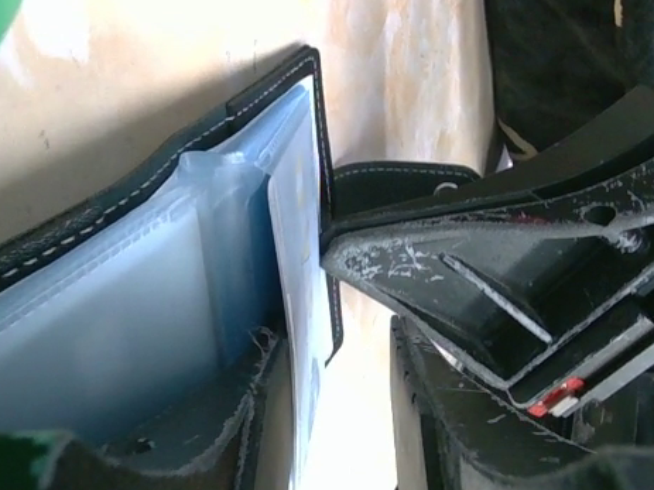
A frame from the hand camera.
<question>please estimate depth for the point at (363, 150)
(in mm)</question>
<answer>222 mm</answer>
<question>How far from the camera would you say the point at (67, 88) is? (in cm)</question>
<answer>10.0 cm</answer>
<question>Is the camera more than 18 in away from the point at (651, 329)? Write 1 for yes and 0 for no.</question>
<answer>0</answer>
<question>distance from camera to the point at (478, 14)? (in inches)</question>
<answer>14.4 in</answer>
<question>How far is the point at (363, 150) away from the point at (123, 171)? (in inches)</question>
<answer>4.8 in</answer>
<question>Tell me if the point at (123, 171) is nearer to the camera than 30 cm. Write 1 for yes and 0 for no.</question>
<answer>1</answer>
